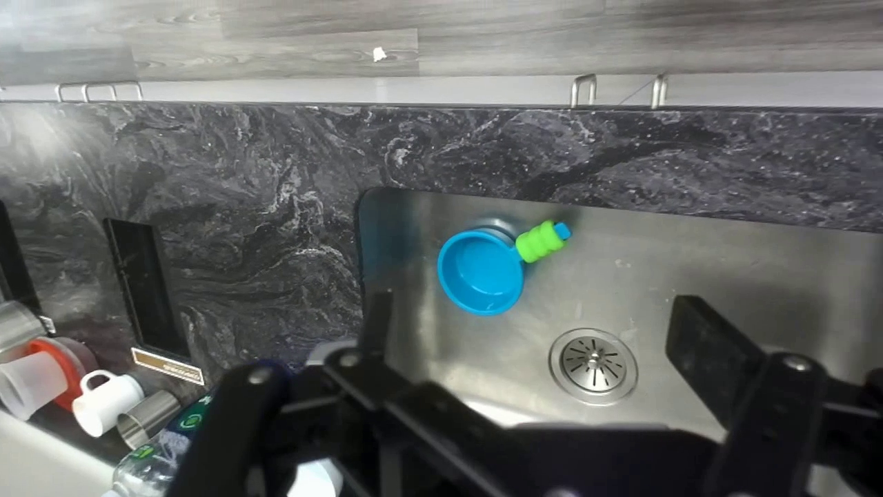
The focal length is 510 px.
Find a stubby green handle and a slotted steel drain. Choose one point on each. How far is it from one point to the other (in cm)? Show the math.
Stubby green handle: at (539, 243), depth ≈ 60.3 cm
Slotted steel drain: at (594, 365), depth ≈ 68.3 cm
Gap in the image plane ≈ 18.6 cm
Depth gap = 68.3 - 60.3 = 8.0 cm
Straight-line distance = √(gap in the image plane² + depth gap²) = √(18.6² + 8.0²) = 20.2 cm
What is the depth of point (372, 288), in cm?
64.1
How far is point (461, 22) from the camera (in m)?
1.273
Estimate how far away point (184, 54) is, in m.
1.655
